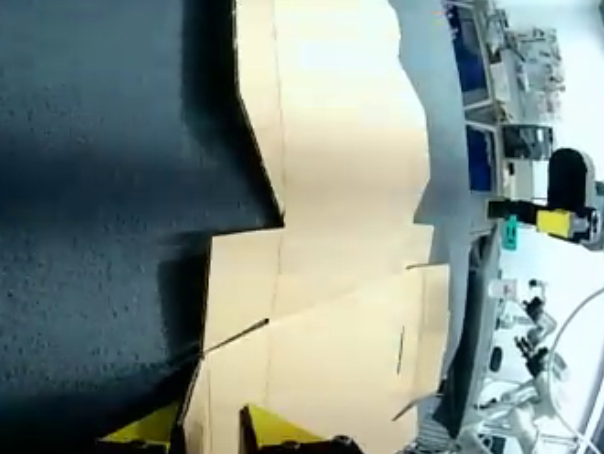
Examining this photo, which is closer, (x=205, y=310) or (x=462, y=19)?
(x=205, y=310)

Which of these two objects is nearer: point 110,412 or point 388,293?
point 110,412

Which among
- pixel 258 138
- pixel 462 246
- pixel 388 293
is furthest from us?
pixel 462 246

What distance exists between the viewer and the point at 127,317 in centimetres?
9.4

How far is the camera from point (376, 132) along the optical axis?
9.28 inches

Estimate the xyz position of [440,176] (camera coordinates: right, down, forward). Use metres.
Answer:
(0.166, -0.061, 0.439)

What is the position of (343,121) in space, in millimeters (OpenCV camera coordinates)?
(23, -54, 195)

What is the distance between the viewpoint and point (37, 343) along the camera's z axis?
7.1 cm

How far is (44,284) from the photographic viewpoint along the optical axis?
0.07 metres

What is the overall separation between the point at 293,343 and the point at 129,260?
0.08 metres

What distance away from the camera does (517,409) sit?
1.25m

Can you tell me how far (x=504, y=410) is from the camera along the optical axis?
1.76m

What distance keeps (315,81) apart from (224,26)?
5.6 centimetres

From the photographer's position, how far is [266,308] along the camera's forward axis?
0.14m

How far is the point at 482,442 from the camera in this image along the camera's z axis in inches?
68.09

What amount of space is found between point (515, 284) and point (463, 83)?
331.5cm

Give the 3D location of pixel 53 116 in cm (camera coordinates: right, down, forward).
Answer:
(-5.7, -2.8, 7.6)

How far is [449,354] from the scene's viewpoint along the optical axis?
23.74 inches

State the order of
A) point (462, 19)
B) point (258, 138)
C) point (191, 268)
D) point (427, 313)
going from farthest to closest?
point (462, 19) → point (427, 313) → point (258, 138) → point (191, 268)

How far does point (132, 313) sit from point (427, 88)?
1.328 feet

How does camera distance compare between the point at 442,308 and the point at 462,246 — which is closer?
the point at 442,308

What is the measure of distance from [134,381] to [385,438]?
0.865 feet
